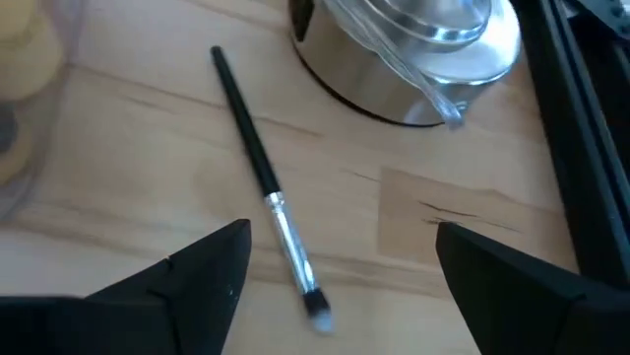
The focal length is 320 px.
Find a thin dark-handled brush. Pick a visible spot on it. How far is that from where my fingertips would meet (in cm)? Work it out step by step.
Where the fingertips would meet: at (345, 233), depth ~ 10.9 cm
Thin dark-handled brush: at (262, 182), depth ~ 13.2 cm
Ahead = object depth - fingertip depth = 13.2 - 10.9 = 2.3 cm
Right of the fingertips ~ -3.2 cm
Down from the fingertips ~ -1.7 cm
Straight-line distance = sqrt(ahead**2 + right**2 + down**2) = sqrt(2.3**2 + (-3.2)**2 + (-1.7)**2) = 4.3 cm
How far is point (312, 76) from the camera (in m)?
0.167
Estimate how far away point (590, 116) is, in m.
0.180
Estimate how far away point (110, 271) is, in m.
0.108
